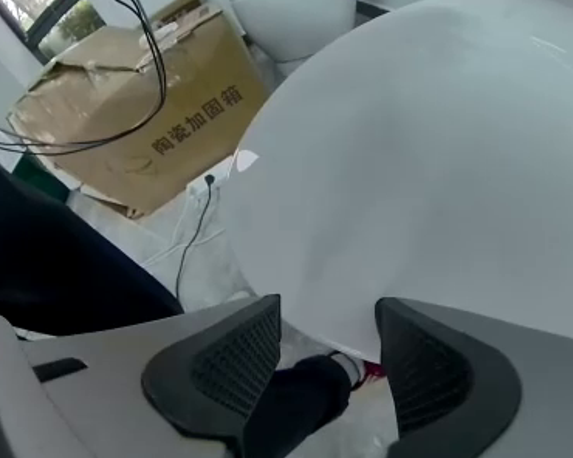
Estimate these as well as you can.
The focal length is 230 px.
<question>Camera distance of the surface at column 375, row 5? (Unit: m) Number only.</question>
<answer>0.895</answer>
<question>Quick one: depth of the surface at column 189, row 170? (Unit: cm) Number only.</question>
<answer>85.4</answer>
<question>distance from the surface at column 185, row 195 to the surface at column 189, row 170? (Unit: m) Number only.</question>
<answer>0.096</answer>
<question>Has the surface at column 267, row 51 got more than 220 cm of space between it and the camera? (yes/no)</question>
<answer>No</answer>
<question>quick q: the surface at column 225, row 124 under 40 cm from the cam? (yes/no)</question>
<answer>No</answer>
